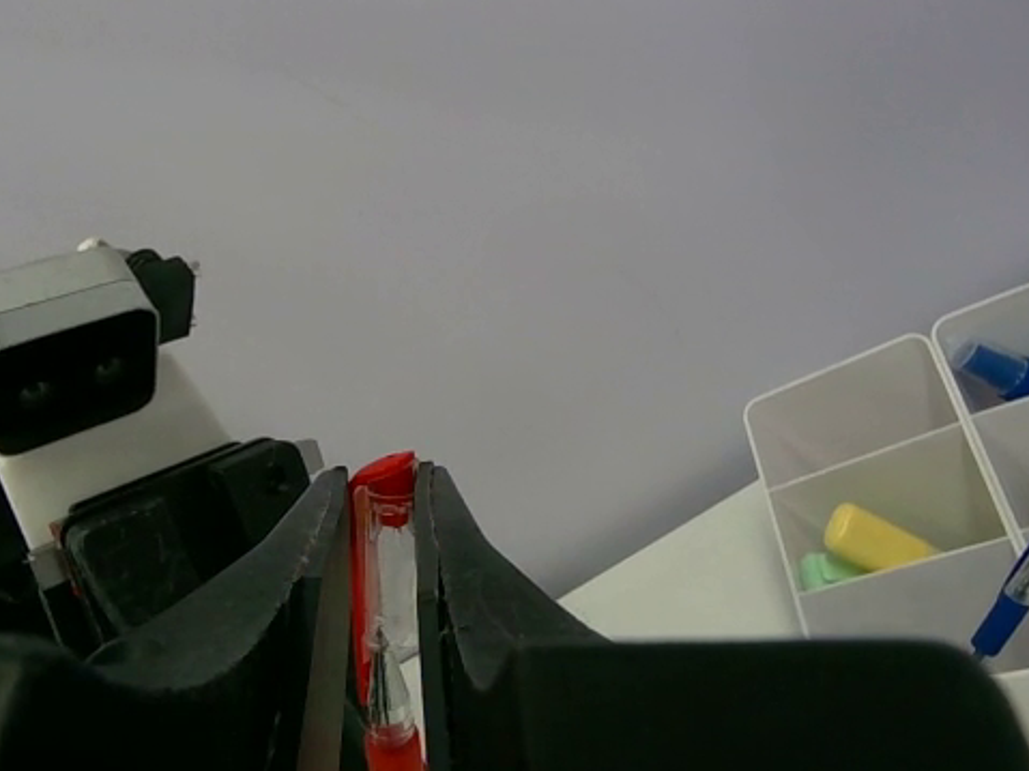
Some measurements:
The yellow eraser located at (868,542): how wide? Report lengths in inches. 0.9 in
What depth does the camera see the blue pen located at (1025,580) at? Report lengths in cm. 32.3 cm
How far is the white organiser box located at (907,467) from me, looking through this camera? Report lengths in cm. 39.1 cm
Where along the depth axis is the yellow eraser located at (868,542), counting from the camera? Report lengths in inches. 14.8 in
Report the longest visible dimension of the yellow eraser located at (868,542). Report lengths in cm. 3.9 cm
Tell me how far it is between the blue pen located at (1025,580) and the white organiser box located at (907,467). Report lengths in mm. 78 mm
